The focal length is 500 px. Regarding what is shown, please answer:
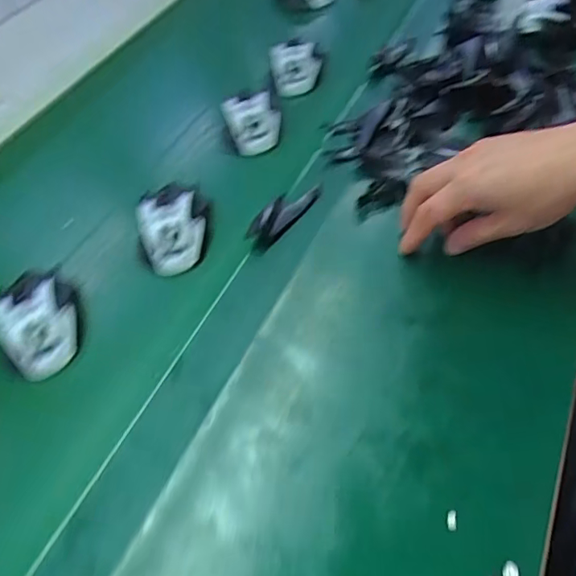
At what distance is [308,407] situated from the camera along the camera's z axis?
396 millimetres

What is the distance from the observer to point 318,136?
584 millimetres

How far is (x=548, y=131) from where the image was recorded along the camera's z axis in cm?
38.8

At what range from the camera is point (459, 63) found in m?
0.578

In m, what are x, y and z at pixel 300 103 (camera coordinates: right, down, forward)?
(0.015, -0.228, 0.624)

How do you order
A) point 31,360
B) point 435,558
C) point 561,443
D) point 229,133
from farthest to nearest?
point 229,133, point 31,360, point 561,443, point 435,558

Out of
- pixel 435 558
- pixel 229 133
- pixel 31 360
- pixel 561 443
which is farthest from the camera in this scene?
pixel 229 133

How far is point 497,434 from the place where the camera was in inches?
14.90

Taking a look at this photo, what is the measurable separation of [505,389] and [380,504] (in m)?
0.137

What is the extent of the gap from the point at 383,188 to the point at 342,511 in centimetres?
30.7

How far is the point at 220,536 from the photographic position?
1.134 ft

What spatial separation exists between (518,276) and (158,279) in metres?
0.334

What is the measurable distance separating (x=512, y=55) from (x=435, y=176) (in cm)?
28.8

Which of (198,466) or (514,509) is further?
(198,466)

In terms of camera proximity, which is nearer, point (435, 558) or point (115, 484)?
point (435, 558)

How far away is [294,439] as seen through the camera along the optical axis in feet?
1.255

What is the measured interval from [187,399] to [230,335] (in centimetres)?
6.4

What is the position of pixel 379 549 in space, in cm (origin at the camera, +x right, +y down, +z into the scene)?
(6.1, 17.3, 33.4)

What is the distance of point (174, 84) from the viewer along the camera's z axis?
1.203m

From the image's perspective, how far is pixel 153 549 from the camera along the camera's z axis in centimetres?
34.3

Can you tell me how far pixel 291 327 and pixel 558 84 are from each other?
408 mm

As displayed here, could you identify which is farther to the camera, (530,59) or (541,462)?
(530,59)

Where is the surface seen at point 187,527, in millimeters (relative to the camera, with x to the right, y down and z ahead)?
(-70, 167, 351)
